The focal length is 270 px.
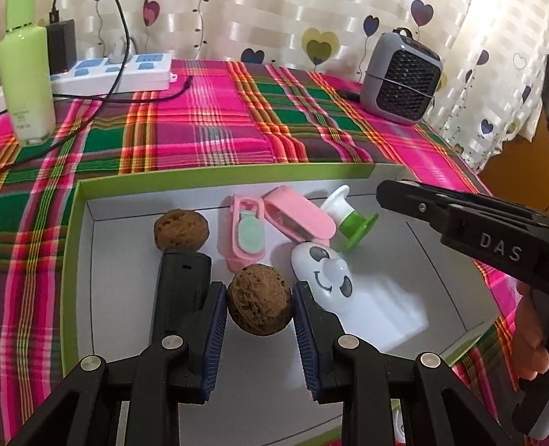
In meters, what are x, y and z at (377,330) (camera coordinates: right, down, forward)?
(0.063, 0.064, 0.149)

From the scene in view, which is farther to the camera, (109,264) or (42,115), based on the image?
(42,115)

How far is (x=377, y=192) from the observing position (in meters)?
0.17

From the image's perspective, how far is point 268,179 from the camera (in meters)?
0.17

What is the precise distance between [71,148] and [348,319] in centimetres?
24.8

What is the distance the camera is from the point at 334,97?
375mm

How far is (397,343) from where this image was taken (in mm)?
146

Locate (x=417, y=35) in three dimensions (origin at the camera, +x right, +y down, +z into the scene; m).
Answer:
(0.332, -0.418, 0.450)

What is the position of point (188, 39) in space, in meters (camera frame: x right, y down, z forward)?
(-0.134, -0.295, 0.355)

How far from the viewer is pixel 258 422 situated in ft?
0.34

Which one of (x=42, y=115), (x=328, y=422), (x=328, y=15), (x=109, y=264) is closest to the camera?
(x=328, y=422)

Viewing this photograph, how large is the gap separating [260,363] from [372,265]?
0.334ft

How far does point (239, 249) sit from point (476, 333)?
162 millimetres

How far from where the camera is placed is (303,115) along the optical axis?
30.2 centimetres

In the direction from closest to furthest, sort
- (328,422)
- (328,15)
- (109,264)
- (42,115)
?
1. (328,422)
2. (109,264)
3. (42,115)
4. (328,15)

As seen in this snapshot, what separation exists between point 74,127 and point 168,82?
0.12 meters

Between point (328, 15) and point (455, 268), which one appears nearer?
point (455, 268)

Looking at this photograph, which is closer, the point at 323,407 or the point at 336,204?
the point at 323,407

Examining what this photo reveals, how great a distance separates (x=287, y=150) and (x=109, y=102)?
19.7 centimetres

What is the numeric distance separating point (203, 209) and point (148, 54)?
0.877 feet

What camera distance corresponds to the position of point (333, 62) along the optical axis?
0.46 metres

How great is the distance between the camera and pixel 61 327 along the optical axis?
7.4 centimetres

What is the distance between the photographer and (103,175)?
0.17 m
